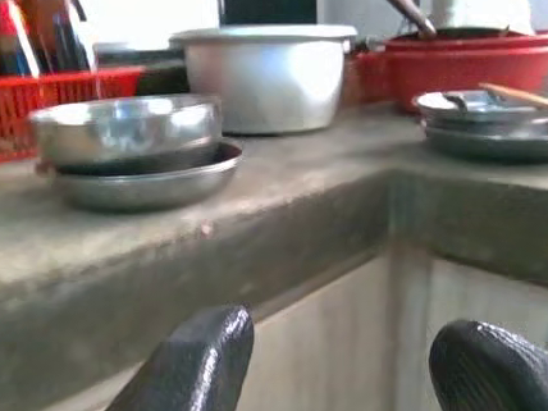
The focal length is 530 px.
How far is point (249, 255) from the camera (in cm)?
38.8
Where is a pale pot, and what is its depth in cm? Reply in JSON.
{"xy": [265, 76], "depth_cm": 62.1}
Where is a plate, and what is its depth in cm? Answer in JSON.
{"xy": [150, 191], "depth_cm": 37.6}
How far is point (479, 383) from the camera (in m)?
0.083
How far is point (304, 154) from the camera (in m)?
0.551
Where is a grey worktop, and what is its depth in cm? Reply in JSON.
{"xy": [279, 197], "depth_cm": 40.7}
